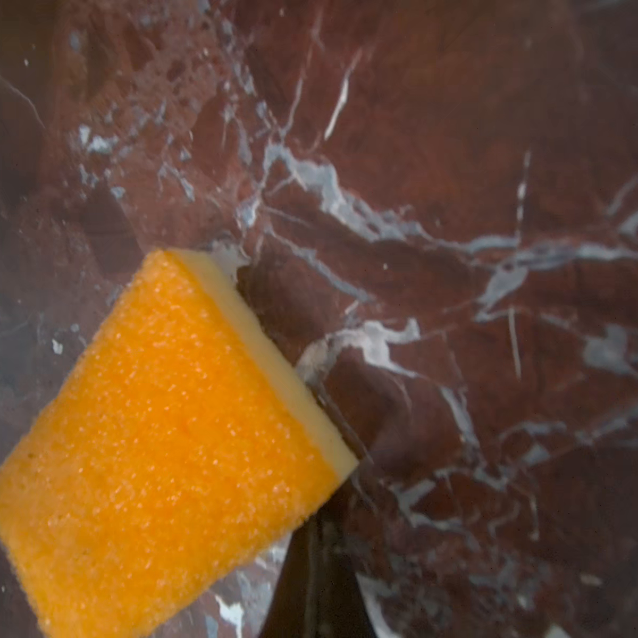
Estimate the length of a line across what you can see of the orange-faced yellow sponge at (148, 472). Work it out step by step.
Physical size ≈ 6.8 cm
Edge pixels: (73, 369), (222, 575)
Apparent size = √((222 − 73)² + (575 − 369)²) = 254 px
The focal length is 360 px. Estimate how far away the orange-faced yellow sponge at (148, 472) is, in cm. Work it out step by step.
Distance from the camera = focal length × physical size ÷ apparent size = 360 × 6.8 ÷ 254 = 9.6 cm
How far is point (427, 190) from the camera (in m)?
0.084
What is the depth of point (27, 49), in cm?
13.5
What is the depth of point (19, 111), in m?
0.139
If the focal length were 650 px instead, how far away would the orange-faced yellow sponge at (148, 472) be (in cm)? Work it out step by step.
Distance from the camera = focal length × physical size ÷ apparent size = 650 × 6.8 ÷ 254 = 17.4 cm
